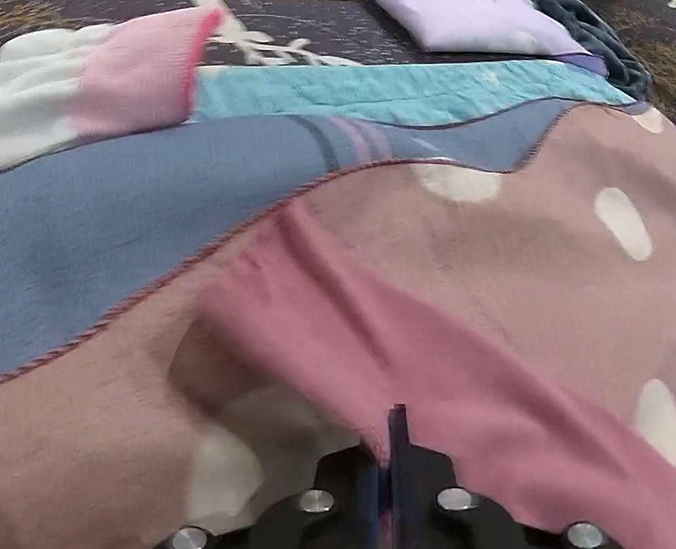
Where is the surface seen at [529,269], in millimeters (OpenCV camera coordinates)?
(98, -4, 202)

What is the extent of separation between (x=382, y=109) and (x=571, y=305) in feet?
0.496

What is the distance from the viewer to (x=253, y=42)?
0.784 ft

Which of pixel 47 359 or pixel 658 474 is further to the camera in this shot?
pixel 658 474

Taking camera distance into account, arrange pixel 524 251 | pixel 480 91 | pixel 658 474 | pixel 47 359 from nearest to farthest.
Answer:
1. pixel 47 359
2. pixel 658 474
3. pixel 524 251
4. pixel 480 91

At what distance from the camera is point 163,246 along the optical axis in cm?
13.0

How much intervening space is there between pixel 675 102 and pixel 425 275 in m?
0.852

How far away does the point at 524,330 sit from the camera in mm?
177

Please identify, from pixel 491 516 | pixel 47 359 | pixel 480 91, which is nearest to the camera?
pixel 491 516

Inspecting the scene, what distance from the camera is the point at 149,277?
12.4 cm

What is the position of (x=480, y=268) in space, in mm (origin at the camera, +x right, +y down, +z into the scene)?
(68, -4, 192)

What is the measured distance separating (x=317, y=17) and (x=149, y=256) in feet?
0.842

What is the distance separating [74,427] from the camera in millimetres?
95

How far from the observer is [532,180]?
240mm

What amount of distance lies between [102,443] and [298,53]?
0.245 meters

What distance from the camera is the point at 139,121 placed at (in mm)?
142

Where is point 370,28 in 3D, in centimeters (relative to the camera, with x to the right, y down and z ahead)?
(2.1, -20.4, 30.4)

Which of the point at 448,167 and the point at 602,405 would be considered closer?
the point at 602,405

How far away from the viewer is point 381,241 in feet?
0.573

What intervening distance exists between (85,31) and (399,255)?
7.58 inches

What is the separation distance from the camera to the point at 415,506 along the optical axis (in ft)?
0.240

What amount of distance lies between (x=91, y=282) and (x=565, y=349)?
19.5 centimetres

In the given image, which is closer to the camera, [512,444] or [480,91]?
[512,444]
